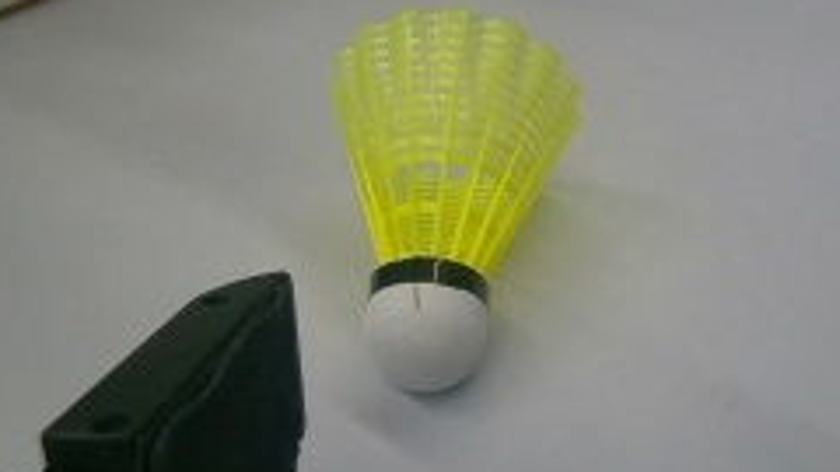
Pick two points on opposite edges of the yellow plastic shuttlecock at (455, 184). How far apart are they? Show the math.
True span ≈ 8.4 cm
Opposite edges: (455, 12), (455, 382)
Apparent span = 382 − 12 = 370 px
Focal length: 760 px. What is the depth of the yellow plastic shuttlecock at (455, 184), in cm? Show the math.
Distance = focal length × true span / apparent span = 760 × 8.4 / 370 = 17.3 cm
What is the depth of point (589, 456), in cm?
15.6
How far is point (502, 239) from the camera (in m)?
0.176
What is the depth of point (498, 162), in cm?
17.5
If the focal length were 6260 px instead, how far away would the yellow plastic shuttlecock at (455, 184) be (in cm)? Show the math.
Distance = focal length × true span / apparent span = 6260 × 8.4 / 370 = 142.1 cm
